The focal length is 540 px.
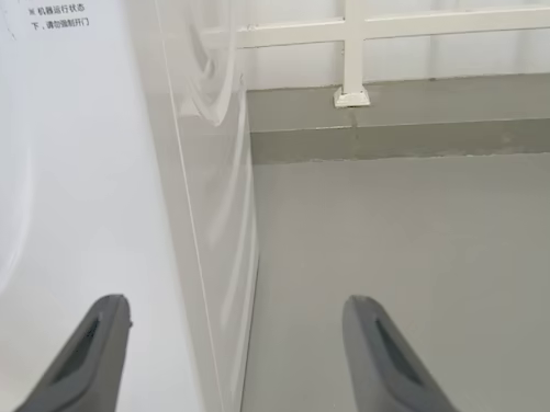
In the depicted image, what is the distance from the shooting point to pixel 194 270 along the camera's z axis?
1.220ft

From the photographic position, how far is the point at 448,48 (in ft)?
4.095

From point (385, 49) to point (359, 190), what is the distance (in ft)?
1.273

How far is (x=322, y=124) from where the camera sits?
1.104 m

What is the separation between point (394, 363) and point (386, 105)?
1.133 meters

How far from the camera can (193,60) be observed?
39.2 centimetres

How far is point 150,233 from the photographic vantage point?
0.314 metres

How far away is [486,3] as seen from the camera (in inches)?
46.33

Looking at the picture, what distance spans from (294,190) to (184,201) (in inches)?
27.66

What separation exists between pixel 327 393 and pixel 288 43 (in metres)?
0.756

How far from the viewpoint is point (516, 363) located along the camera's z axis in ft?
2.125

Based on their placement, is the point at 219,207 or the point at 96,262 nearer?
the point at 96,262

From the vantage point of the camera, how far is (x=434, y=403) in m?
0.080

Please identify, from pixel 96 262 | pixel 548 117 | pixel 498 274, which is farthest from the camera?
pixel 548 117

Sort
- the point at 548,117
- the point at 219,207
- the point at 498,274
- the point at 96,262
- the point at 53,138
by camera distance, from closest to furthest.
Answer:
the point at 53,138
the point at 96,262
the point at 219,207
the point at 498,274
the point at 548,117

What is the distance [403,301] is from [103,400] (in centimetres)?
70.4

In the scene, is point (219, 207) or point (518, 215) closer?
point (219, 207)

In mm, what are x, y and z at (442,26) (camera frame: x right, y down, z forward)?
(320, -346, 1131)

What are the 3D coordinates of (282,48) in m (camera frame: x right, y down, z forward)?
(0.010, -0.340, 1.223)

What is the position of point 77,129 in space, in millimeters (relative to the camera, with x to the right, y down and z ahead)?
(-105, -41, 283)

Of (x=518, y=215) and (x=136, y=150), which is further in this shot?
(x=518, y=215)

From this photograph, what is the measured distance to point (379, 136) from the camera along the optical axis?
110.1cm

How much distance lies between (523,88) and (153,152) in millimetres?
1103
